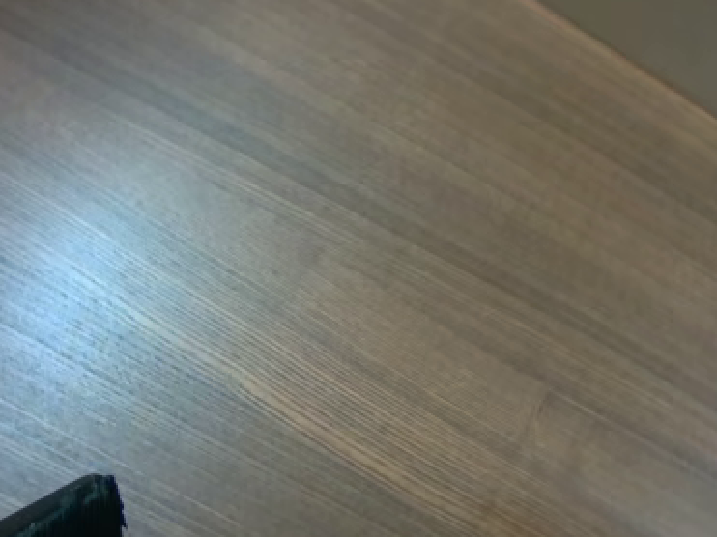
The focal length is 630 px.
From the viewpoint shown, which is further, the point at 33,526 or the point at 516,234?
the point at 516,234

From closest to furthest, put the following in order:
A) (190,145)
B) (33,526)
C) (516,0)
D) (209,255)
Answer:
(33,526) < (209,255) < (190,145) < (516,0)

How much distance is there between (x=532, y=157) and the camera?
44.8 centimetres

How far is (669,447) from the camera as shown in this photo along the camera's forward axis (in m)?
0.380

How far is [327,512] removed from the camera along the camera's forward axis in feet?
1.114

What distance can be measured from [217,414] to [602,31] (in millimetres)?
412

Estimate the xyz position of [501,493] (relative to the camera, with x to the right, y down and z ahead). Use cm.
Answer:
(8.4, 13.2, 35.6)

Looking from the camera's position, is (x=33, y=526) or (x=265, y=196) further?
(x=265, y=196)

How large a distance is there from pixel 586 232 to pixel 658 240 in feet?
0.190

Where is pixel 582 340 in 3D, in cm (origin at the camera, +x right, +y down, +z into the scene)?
(14.8, 4.8, 40.0)

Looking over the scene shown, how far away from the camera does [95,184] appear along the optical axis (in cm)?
39.1

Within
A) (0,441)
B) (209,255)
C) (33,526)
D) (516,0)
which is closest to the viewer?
(33,526)

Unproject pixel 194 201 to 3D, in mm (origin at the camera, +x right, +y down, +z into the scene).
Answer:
(-98, -40, 396)

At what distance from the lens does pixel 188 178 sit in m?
0.402

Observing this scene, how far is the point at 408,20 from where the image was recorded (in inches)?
18.74

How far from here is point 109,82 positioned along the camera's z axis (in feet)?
1.372

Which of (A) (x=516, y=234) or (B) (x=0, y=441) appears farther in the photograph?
(A) (x=516, y=234)

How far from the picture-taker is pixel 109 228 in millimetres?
382

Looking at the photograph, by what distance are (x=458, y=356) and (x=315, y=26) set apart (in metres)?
0.258

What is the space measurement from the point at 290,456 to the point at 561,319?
7.57 inches

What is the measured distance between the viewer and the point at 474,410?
1.221 ft

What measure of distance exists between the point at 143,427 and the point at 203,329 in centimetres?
6.1

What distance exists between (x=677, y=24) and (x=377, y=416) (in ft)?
1.197
